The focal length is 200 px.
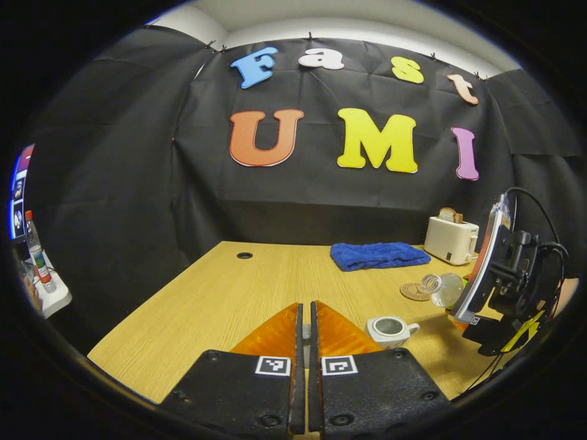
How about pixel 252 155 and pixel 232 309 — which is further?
pixel 252 155

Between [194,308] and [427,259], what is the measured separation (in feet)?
2.23

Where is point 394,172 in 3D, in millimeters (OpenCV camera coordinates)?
(399, -218, 688)

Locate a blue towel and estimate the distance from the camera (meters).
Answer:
(378, 255), 0.556 meters

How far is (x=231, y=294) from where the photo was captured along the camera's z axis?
0.38 m

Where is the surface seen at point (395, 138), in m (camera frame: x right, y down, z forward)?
(0.416, -0.386, 0.661)

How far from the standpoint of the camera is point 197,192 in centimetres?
77.3

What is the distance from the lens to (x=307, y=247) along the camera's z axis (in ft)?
2.45

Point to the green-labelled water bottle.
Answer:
[443, 289]

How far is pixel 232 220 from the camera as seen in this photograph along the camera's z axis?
2.536 feet

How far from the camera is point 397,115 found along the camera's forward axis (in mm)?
640

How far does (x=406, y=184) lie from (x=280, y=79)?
787 millimetres

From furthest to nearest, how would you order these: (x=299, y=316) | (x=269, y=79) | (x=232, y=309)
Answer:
1. (x=269, y=79)
2. (x=232, y=309)
3. (x=299, y=316)

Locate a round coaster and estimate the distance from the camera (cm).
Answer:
[415, 291], 37.1 cm

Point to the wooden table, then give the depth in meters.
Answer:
(232, 293), 0.385 meters

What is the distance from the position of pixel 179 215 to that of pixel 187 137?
39.7 centimetres

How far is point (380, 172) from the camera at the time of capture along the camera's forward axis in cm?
69.5

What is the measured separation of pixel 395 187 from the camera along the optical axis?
69.5 cm

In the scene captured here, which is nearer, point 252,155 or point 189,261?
point 252,155

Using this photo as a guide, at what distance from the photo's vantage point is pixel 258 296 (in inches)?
15.07

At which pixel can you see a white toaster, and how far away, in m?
(450, 239), 0.504 m

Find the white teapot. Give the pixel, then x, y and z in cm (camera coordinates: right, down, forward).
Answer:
(391, 330), at (13.5, 17.7, 20.7)

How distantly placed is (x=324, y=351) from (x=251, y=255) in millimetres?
572
